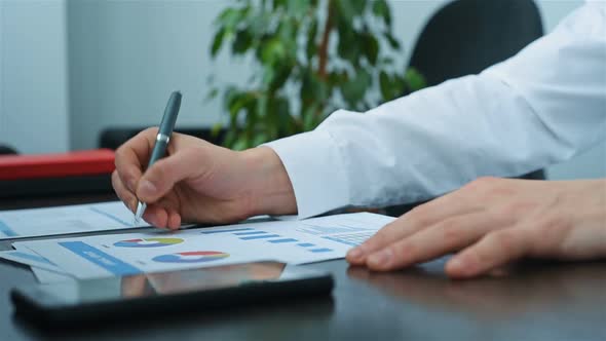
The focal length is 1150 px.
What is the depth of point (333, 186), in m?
1.100
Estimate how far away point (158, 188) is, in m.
0.971
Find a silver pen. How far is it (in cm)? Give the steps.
Pixel: (161, 141)
Edges: (135, 223), (178, 91)
Apparent size = sqrt((178 - 135)**2 + (223 - 91)**2) = 139 px
Actual size ~ 12.3 cm
Depth = focal length * actual size / apparent size = 1150 * 12.3 / 139 = 101.8 cm
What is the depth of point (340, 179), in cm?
111.2
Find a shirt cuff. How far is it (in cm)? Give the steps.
Pixel: (313, 172)
Edges: (297, 135), (331, 210)
Apparent size = sqrt((331 - 297)**2 + (210 - 135)**2) = 82 px
Actual size ~ 7.9 cm
Depth = focal length * actual size / apparent size = 1150 * 7.9 / 82 = 110.8 cm
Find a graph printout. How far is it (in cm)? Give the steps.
Pixel: (207, 247)
Edges: (16, 247), (392, 219)
Apparent size = sqrt((392 - 16)**2 + (247 - 219)**2) = 377 px
Actual size ~ 28.3 cm
Depth = focal length * actual size / apparent size = 1150 * 28.3 / 377 = 86.3 cm
